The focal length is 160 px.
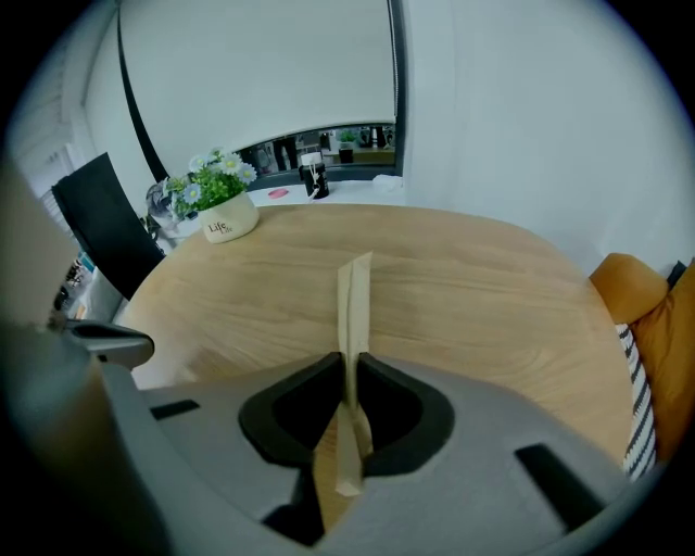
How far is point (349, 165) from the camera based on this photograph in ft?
2.340

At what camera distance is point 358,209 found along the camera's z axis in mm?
329

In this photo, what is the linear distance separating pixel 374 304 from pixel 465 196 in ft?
1.366

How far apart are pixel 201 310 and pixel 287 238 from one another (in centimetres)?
17.8

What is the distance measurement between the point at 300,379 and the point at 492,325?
7.37 inches

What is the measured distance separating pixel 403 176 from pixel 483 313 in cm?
57.2

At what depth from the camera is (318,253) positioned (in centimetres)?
23.9

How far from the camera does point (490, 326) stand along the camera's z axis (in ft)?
0.446

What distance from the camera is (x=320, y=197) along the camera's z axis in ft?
1.830

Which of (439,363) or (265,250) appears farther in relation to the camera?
(265,250)

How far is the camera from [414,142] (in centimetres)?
31.5

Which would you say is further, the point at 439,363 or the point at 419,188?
the point at 419,188

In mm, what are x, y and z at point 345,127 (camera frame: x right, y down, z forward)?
(-12, -479, 432)

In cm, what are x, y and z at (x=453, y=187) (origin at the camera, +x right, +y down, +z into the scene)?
(27.0, -22.5, 35.7)

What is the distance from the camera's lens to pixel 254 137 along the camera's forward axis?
49.5cm

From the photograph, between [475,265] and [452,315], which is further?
[475,265]

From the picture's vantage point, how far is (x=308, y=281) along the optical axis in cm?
20.2
